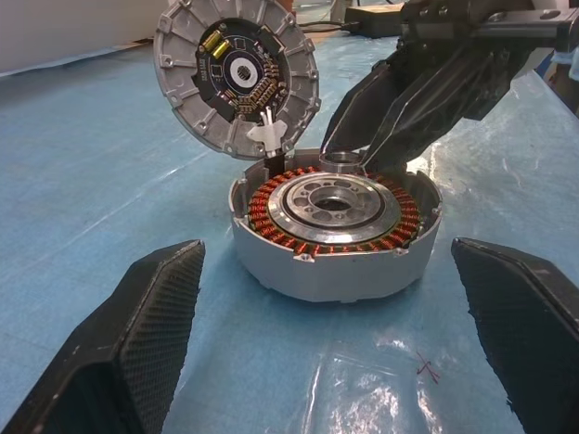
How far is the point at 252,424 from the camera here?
0.372 feet

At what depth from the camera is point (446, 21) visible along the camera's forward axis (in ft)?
0.499

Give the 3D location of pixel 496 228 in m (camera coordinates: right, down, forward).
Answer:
(0.116, 0.007, 0.200)

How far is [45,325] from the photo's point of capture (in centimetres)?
14.7

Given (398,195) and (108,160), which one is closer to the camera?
(398,195)

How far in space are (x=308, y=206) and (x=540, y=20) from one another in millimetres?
113

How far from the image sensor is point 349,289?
13.7 cm

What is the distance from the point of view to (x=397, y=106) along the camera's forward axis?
149mm

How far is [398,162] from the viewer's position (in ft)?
0.498

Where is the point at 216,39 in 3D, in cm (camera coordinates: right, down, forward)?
(-3.6, -8.9, 18.2)

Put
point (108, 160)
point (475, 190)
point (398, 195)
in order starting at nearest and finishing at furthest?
point (398, 195) < point (475, 190) < point (108, 160)

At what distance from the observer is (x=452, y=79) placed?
0.148m

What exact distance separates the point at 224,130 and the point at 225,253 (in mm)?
62

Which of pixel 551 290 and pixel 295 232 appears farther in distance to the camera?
pixel 295 232

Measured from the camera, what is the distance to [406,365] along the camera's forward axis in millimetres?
130

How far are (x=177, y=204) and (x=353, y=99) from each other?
12.0 cm

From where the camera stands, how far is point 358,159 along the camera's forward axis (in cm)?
16.0

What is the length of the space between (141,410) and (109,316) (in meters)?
0.018

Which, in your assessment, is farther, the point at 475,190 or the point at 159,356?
the point at 475,190

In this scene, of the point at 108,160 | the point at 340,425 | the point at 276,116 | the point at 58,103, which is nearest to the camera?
the point at 340,425

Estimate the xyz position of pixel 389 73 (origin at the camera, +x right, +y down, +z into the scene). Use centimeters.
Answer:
(4.8, -6.9, 17.4)

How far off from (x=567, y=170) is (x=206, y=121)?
25.3 centimetres

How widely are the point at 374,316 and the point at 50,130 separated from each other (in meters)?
0.333
